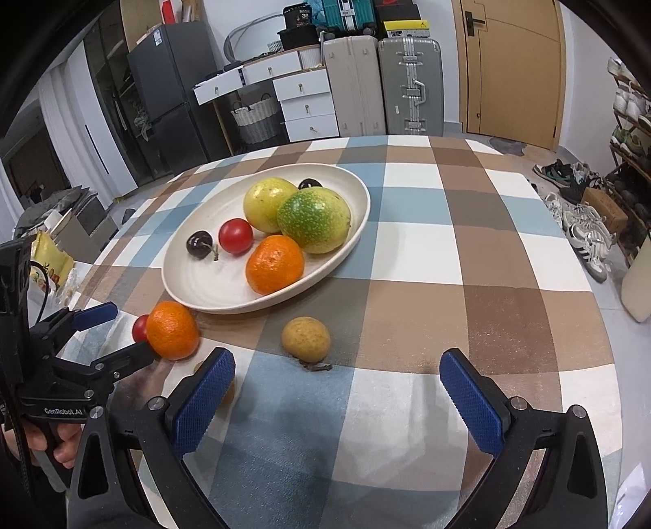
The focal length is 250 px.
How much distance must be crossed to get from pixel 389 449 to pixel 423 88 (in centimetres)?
164.8

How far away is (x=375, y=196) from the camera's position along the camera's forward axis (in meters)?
0.253

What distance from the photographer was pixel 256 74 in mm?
1196

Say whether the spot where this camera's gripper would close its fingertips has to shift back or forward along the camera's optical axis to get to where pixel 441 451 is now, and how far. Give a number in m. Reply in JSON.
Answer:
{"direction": "back", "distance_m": 0.029}

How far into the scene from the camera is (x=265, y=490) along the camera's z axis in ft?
0.319

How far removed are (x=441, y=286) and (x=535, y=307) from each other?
77 millimetres

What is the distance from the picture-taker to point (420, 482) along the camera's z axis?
9.1cm

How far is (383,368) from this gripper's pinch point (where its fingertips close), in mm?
30

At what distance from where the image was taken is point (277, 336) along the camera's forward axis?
6.42 inches

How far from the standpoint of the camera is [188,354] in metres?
0.152

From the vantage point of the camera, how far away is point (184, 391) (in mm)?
72

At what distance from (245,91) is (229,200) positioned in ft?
6.538

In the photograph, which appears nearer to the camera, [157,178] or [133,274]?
[133,274]

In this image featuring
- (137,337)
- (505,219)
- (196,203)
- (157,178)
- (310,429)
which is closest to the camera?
(310,429)

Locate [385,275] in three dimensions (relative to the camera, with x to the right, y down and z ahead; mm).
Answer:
(36, -5, 182)

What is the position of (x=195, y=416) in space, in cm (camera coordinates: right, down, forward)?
(-5.1, 4.8, 7.0)

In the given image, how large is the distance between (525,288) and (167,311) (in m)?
0.262

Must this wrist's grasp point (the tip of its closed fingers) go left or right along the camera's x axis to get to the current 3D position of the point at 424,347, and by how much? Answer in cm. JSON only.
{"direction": "right", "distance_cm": 5.2}

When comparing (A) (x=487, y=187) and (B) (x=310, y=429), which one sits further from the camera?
(A) (x=487, y=187)

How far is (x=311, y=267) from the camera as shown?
0.637ft

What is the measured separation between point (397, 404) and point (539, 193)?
4.911 feet

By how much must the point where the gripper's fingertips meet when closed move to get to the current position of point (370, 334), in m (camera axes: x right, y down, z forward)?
(0.019, -0.004, 0.024)

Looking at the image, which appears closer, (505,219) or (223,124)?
(505,219)

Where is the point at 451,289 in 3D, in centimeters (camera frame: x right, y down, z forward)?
(8.0, 0.6, 16.4)

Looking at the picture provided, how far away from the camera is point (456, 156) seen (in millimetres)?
302

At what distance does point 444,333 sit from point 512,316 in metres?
0.055

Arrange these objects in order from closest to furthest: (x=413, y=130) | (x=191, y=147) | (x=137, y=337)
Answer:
(x=137, y=337) → (x=413, y=130) → (x=191, y=147)
